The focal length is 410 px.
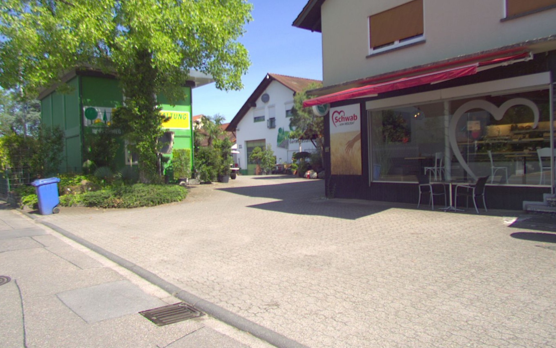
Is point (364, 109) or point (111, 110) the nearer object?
point (364, 109)

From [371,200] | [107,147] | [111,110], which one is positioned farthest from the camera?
[111,110]

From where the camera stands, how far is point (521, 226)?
7.14 meters

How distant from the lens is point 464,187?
10.4 m

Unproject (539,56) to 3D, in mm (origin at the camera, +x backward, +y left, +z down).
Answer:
(-9106, -5832, -2548)

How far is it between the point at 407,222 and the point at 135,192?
30.8 feet

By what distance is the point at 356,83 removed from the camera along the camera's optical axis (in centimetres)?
1139

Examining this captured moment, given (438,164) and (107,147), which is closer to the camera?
(438,164)

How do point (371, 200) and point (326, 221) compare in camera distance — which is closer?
point (326, 221)

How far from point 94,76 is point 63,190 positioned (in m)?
7.78

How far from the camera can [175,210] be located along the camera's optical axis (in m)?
11.3

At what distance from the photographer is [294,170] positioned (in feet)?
107

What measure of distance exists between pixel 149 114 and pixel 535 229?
12.1 metres

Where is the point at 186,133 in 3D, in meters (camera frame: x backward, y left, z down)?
(-22.76, 5.19, -2.24)

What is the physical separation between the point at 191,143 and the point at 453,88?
15621 millimetres

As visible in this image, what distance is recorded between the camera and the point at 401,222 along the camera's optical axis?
8.03m

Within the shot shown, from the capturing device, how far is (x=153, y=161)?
49.0 feet

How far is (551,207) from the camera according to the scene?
867cm

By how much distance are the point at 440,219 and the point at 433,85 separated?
4378mm

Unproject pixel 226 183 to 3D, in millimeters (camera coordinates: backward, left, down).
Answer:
(-20979, 2658, 474)

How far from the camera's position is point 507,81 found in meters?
9.53

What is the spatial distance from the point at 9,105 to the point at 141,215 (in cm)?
6959

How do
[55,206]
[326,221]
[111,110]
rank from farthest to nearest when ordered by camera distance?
1. [111,110]
2. [55,206]
3. [326,221]
